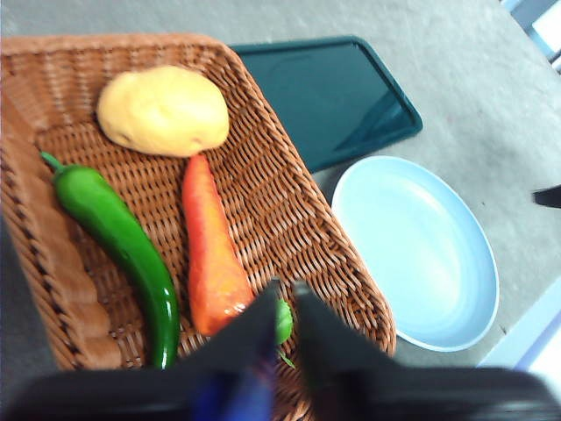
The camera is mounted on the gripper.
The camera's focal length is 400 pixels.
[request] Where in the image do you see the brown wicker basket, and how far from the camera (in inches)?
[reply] (289, 211), 12 in
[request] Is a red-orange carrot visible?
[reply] Yes.
